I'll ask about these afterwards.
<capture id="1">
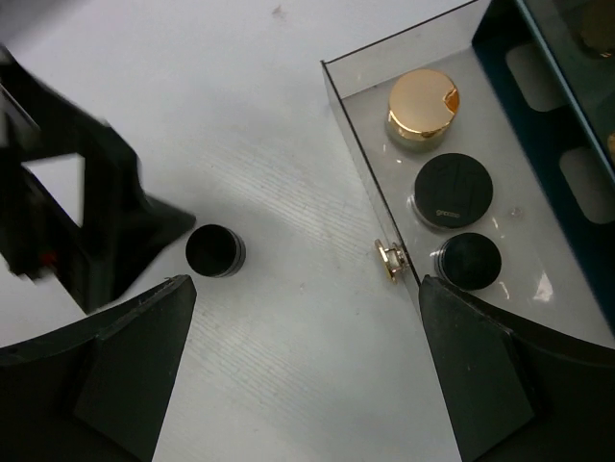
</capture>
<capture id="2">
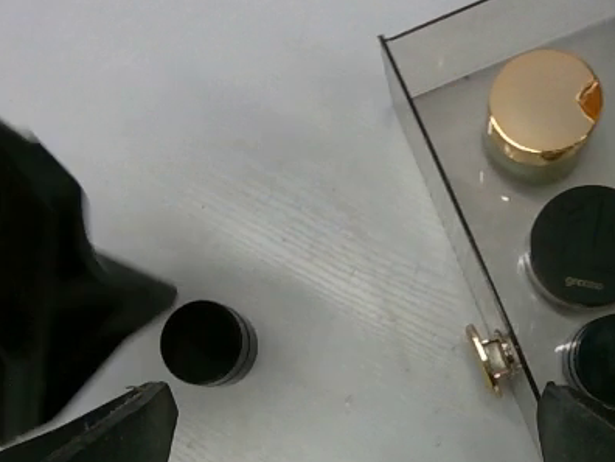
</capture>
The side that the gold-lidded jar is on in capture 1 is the right.
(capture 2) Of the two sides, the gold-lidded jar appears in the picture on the right.
